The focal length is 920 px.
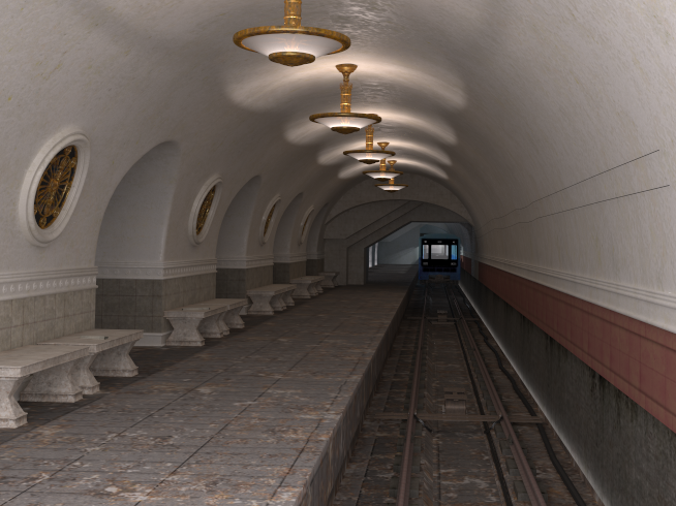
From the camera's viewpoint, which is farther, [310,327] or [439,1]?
[310,327]

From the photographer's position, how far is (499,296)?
23.5m

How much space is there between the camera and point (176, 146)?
1243 cm

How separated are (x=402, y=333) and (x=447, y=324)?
459 centimetres

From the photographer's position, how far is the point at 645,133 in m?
6.02

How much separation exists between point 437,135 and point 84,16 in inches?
450

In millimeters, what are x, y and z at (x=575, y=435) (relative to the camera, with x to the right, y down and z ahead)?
(2868, 2203, 11089)

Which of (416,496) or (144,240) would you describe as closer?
(416,496)

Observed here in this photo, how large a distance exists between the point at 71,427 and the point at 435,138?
41.2 feet

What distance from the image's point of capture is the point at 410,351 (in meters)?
22.0

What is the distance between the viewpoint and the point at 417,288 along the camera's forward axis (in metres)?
52.8

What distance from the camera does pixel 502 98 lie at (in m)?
10.4

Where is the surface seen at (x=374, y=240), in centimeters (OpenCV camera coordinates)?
(138, -49, 3431)

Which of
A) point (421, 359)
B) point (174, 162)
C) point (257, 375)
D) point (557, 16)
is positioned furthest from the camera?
point (421, 359)

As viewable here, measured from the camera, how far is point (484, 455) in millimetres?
11763

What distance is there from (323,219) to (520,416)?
727 inches

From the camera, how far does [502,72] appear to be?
9216mm

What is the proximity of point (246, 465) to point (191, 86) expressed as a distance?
5797 mm

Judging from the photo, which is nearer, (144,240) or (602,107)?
(602,107)

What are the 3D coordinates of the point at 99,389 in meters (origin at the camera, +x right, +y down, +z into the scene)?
(-2.44, 1.40, 9.62)

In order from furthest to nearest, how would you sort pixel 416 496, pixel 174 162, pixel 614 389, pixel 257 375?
pixel 174 162 → pixel 257 375 → pixel 416 496 → pixel 614 389

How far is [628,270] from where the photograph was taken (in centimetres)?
753

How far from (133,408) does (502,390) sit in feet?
29.7
